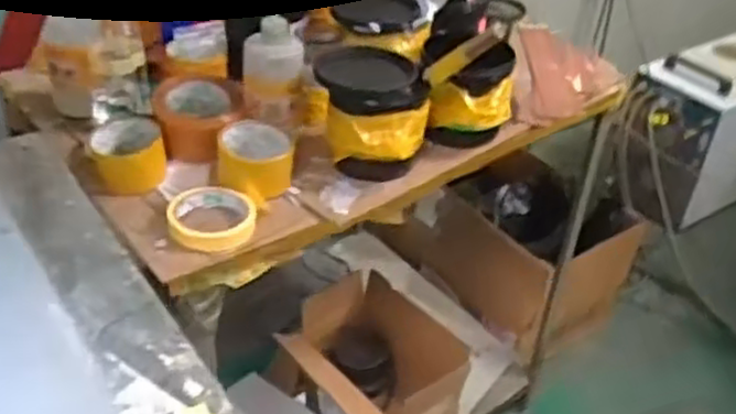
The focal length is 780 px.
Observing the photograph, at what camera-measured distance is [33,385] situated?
0.660 meters

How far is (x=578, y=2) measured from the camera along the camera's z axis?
239.2 cm

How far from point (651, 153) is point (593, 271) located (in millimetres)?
470

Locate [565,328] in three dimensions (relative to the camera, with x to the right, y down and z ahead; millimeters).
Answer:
(477, 294, 1889)

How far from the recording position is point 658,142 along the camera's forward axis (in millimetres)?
2204

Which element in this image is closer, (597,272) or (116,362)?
(116,362)

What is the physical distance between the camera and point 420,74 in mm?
929

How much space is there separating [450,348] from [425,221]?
0.612 metres

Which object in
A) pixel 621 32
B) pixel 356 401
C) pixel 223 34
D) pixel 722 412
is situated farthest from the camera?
pixel 621 32

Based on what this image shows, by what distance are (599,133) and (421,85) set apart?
493 millimetres

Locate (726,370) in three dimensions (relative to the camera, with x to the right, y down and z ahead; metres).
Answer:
(0.775, 0.354, 1.692)

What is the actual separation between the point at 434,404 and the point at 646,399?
648 millimetres

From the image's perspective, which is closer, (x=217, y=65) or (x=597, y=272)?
(x=217, y=65)

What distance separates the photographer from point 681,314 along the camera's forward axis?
2.120 meters

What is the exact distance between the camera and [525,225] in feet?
6.729

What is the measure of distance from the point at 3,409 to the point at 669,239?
182.9cm

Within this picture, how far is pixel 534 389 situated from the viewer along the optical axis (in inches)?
69.34

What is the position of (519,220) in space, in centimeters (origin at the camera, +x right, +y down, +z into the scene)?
(39.6, 3.6, 204.4)

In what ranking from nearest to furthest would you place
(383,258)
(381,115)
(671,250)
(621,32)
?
(381,115), (383,258), (671,250), (621,32)

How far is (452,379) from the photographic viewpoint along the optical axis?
1.348 m

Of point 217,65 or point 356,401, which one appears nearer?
point 217,65

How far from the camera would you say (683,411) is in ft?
5.541

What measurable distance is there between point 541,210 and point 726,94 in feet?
2.034
